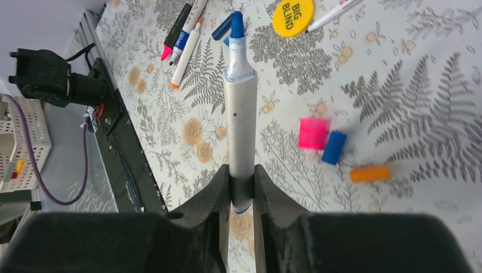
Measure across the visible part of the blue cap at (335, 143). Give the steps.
True size ≈ 3.1 cm
Endpoints: (328, 163), (340, 132)
Apparent size = √((340 − 328)² + (163 − 132)²) = 33 px
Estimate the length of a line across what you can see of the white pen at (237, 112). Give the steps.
True size ≈ 1.2 cm
Endpoints: (226, 113), (256, 112)
Apparent size = √((256 − 226)² + (113 − 112)²) = 30 px
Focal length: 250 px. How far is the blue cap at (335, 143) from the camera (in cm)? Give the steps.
Distance = focal length × true size ÷ apparent size = 250 × 3.1 ÷ 33 = 23.5 cm
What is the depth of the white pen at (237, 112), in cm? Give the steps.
Distance = focal length × true size ÷ apparent size = 250 × 1.2 ÷ 30 = 10.0 cm
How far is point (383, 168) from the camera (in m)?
0.207
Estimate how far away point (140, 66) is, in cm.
47.1
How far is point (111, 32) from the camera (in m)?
0.562
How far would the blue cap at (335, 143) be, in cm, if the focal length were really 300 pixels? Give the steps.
Distance = focal length × true size ÷ apparent size = 300 × 3.1 ÷ 33 = 28.2 cm
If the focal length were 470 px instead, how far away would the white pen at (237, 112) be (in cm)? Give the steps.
Distance = focal length × true size ÷ apparent size = 470 × 1.2 ÷ 30 = 18.8 cm
